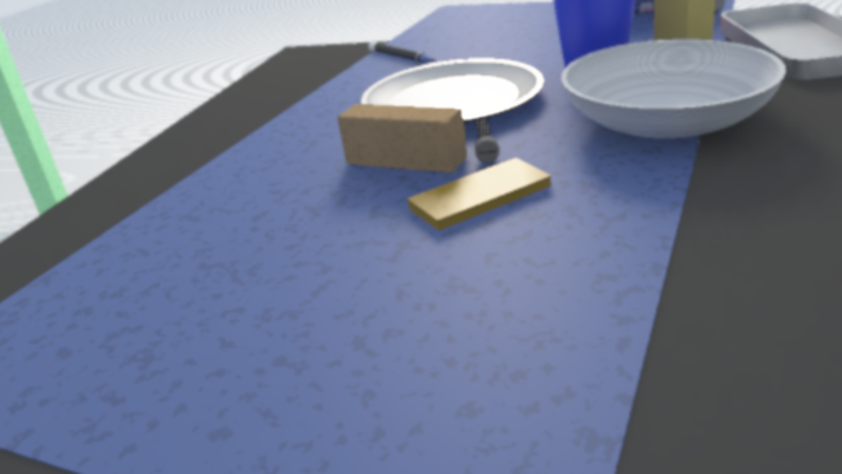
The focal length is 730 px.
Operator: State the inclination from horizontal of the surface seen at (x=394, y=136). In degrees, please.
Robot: 90
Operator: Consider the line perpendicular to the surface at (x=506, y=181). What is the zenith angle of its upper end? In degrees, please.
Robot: 1
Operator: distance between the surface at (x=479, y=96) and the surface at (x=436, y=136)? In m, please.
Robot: 0.127
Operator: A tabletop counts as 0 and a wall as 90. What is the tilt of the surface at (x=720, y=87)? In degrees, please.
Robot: 33
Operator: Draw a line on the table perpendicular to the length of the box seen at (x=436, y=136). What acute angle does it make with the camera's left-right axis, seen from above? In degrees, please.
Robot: 60
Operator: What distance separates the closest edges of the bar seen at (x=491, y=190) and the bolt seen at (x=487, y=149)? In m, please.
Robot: 0.015
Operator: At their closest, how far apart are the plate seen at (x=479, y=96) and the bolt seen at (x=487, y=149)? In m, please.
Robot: 0.006
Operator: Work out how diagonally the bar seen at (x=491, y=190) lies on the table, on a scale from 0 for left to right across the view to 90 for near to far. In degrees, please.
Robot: 30
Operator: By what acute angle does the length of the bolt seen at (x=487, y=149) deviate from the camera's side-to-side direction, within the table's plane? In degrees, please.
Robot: 90
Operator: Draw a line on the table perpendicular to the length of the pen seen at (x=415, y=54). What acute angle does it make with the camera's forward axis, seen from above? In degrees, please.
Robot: 52
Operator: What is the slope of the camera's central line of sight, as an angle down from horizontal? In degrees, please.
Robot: 30
